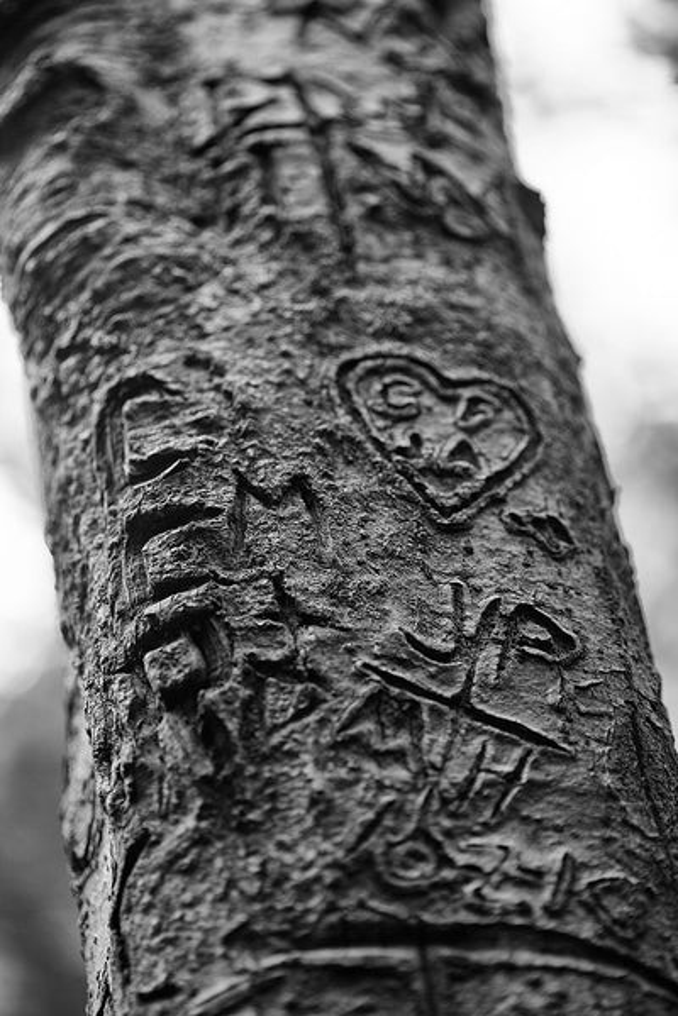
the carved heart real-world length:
9.5 cm
